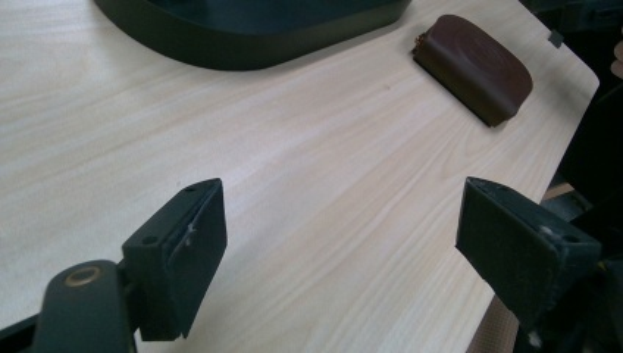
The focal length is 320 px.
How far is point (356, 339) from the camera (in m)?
0.149
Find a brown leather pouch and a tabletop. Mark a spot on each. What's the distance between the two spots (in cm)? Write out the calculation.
Brown leather pouch: pixel (473, 66), depth: about 26.6 cm
Tabletop: pixel (294, 169), depth: about 18.1 cm
Gap across the image: about 17.1 cm
Depth gap = 26.6 - 18.1 = 8.5 cm
Straight-line distance = sqrt(gap across the image^2 + depth gap^2) = sqrt(17.1^2 + 8.5^2) = 19.1 cm
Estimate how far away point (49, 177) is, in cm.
13.2
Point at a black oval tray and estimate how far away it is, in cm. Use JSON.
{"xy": [250, 50], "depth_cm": 18.6}
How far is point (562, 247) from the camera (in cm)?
6.0
